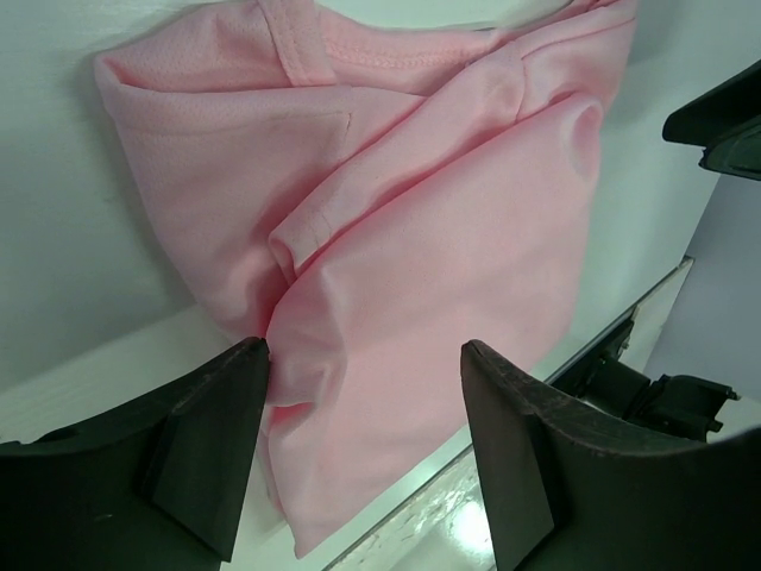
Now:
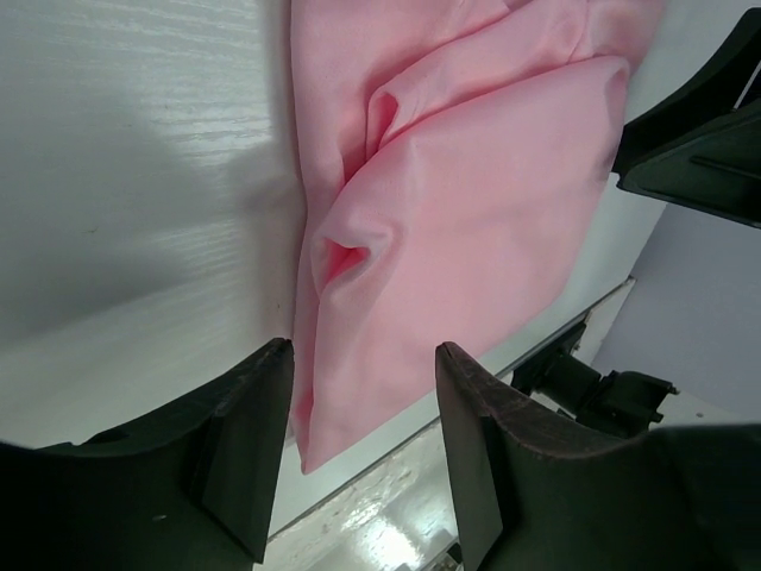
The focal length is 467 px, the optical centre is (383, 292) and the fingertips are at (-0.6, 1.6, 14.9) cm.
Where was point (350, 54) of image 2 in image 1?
[225, 215]
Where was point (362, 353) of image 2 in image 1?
[323, 466]
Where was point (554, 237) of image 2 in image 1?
[535, 294]
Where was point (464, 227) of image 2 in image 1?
[419, 320]
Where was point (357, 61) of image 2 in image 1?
[238, 216]
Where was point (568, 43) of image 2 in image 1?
[511, 103]
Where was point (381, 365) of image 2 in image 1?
[349, 466]
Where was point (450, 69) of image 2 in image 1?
[358, 181]
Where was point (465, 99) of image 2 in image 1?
[390, 198]
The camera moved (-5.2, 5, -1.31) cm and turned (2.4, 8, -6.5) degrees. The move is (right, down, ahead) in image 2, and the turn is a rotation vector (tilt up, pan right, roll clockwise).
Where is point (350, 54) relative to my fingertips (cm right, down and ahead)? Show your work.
Match in image 1: (225, 215)
Lens distortion: small
Without the rotation = (225, 215) rotated by (-2.4, -8, 6.5) degrees = (159, 209)
Disparity in x = 159 - 350 = -191 px
Pixels from centre = 159 - 383 = -224 px
Depth = (focal length * move right - pixels from centre * move ahead) / disparity = (467 * (-5.2) - (-224) * (-1.31)) / (-191) = (-2428.4 - 293.44) / (-191) = -2721.84 / (-191) = 14.3 cm
Right of the camera = (x - centre x) * depth / focal length = (350 - 383) * 14.3 / 467 = -1.0 cm
Down from the camera = (y - centre y) * depth / focal length = (54 - 292) * 14.3 / 467 = -7.3 cm
Offset = (right, down, depth) - fingertips = (-1.0, -7.3, 14.3) - (-0.6, 1.6, 14.9) = (-0.4, -8.9, -0.6) cm
Between the fingers? no
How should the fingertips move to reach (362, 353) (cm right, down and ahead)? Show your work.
Match in image 1: (323, 466)
Lens distortion: small
Without the rotation = (323, 466) rotated by (-2.4, -8, 6.5) degrees = (232, 482)
Disparity in x = 232 - 362 = -130 px
Pixels from centre = 232 - 383 = -151 px
Depth = (focal length * move right - pixels from centre * move ahead) / disparity = (467 * (-5.2) - (-151) * (-1.31)) / (-130) = (-2428.4 - 197.81) / (-130) = -2626.21 / (-130) = 20.2 cm
Right of the camera = (x - centre x) * depth / focal length = (362 - 383) * 20.2 / 467 = -0.9 cm
Down from the camera = (y - centre y) * depth / focal length = (353 - 292) * 20.2 / 467 = 2.6 cm
Offset = (right, down, depth) - fingertips = (-0.9, 2.6, 20.2) - (-0.6, 1.6, 14.9) = (-0.3, 1.0, 5.3) cm
Between the fingers? no
